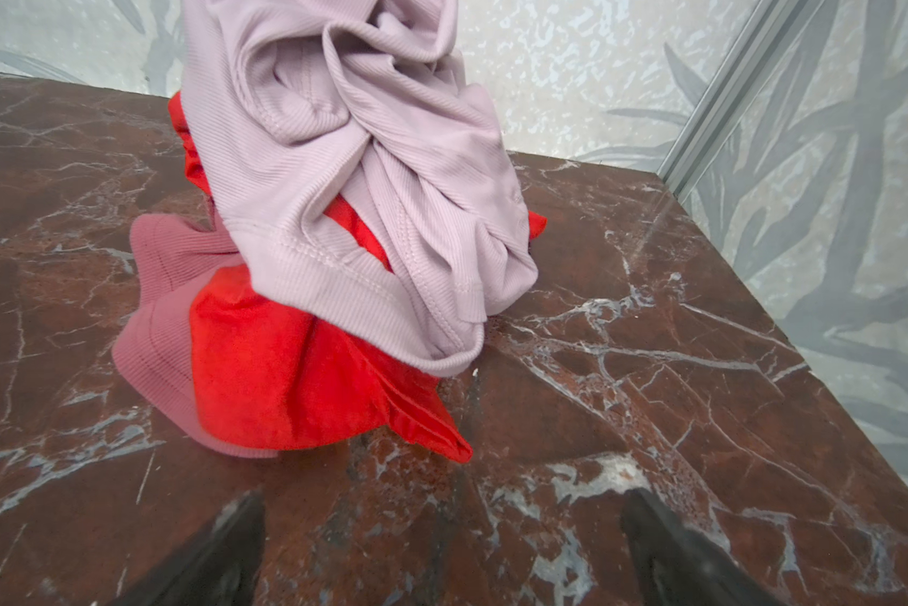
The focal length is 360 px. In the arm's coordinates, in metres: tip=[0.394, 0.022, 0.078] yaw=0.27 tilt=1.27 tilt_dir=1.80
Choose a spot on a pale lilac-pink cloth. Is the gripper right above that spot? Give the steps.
Pale lilac-pink cloth: pixel (340, 159)
Where the gripper would land: (411, 569)
Offset right in the picture ≈ -0.047 m
Offset up in the picture ≈ 0.124 m
Picture right, in the arm's axes = (cos(yaw), sin(yaw)) = (cos(0.27), sin(0.27)) = (0.964, 0.267)
Picture up, in the arm's axes = (-sin(yaw), cos(yaw)) = (-0.267, 0.964)
Move = offset right × picture right + offset up × picture up = -0.047 × (0.964, 0.267) + 0.124 × (-0.267, 0.964) = (-0.078, 0.107) m
Goal = tip + move = (0.394, 0.022) + (-0.078, 0.107) = (0.316, 0.129) m
Distance to move = √((-0.078)² + 0.107²) = 0.132 m
Lined up (within 0.02 m)? 0.132 ≥ 0.02, so no
